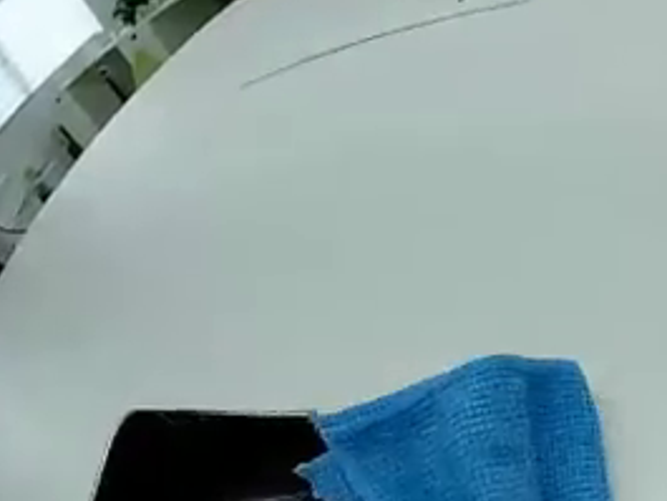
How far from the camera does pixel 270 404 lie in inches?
8.27

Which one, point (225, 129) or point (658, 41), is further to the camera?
point (225, 129)

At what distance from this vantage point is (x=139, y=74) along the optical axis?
3824 mm

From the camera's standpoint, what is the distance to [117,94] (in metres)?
4.59

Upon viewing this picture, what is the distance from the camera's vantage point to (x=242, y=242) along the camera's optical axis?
0.31 m

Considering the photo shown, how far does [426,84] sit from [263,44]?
36.4 cm

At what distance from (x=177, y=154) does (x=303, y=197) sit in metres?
0.24

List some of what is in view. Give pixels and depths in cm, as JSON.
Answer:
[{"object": "blue cleaning cloth", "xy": [484, 487], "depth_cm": 10.6}]

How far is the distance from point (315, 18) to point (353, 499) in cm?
57.0

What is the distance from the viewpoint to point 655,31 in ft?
0.88

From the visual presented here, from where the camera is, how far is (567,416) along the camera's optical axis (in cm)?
11.5

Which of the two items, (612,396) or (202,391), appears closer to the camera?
(612,396)

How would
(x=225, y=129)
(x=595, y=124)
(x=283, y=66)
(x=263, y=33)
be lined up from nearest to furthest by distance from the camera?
(x=595, y=124) → (x=225, y=129) → (x=283, y=66) → (x=263, y=33)

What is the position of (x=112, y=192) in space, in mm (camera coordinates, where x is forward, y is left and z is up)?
(544, 245, 72)

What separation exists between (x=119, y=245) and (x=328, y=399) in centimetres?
29.6

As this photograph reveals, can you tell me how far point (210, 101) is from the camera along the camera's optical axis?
55.5cm

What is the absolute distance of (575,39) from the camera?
0.970 feet

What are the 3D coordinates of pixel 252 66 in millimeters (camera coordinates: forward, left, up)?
(567, 99, 205)
